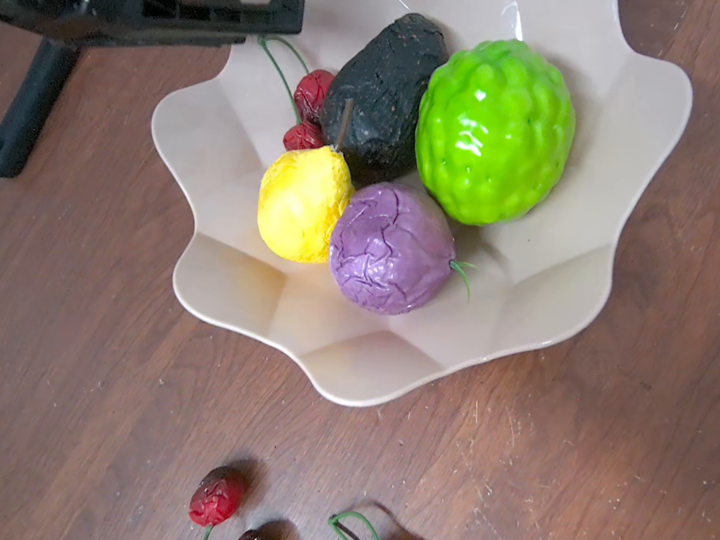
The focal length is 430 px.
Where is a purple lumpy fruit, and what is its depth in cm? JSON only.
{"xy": [390, 245], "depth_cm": 18.6}
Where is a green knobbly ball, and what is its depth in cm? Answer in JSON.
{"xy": [495, 127], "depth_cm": 17.4}
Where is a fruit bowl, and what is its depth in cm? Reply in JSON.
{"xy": [541, 258], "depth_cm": 20.8}
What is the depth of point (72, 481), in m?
0.27
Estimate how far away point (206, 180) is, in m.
0.23
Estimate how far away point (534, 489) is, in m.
0.22
